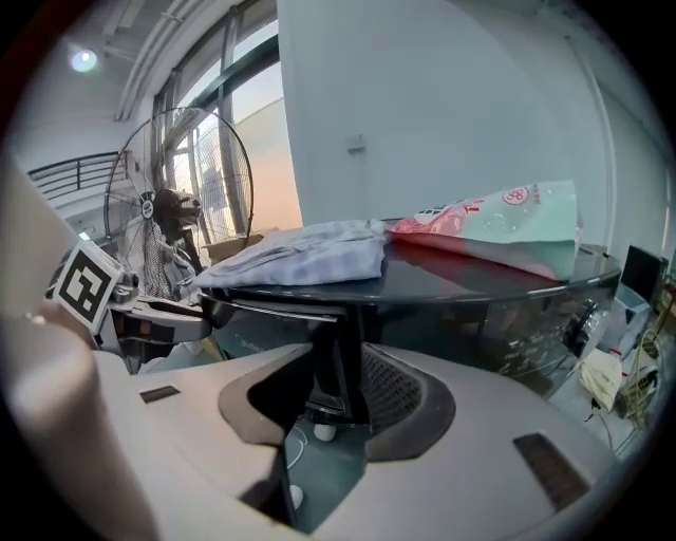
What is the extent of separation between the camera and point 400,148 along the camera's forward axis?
2.109 ft

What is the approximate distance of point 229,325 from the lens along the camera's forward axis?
0.143 m

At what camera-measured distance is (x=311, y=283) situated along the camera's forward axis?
0.451 ft

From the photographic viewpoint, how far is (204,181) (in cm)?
150.8

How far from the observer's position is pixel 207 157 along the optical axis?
4.500 feet

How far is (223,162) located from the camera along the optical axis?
133.7 cm

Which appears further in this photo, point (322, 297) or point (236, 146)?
point (236, 146)

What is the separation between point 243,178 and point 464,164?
5.869ft

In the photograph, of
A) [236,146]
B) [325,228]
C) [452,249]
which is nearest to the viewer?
[452,249]

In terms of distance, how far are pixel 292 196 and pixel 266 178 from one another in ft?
1.104

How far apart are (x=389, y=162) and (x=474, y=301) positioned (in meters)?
0.835

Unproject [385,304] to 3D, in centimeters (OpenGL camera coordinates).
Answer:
(3.3, -2.5, -10.5)

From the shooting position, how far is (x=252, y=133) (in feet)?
3.761

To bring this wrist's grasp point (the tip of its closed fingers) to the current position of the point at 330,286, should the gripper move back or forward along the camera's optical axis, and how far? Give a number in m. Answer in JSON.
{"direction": "forward", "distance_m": 0.027}

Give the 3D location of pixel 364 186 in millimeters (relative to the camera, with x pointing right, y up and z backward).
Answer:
(148, 429, -773)

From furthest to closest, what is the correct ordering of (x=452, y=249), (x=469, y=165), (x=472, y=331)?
(x=469, y=165), (x=452, y=249), (x=472, y=331)

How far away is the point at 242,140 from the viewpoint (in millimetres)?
1200

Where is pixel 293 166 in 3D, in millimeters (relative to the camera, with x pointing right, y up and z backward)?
(-257, 606, -836)

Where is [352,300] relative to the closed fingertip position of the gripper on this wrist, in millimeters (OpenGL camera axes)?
(18, 30, -6)

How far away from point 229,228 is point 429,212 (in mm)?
2018

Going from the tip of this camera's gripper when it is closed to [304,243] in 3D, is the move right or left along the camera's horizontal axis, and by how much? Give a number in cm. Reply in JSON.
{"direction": "left", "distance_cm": 2.8}

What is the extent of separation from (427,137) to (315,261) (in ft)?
2.930

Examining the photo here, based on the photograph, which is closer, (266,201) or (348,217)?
(348,217)

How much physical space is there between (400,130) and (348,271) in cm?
88.5

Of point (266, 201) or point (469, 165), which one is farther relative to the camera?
point (266, 201)

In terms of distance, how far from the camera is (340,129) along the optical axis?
0.685m

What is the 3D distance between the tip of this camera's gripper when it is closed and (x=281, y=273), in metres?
0.076
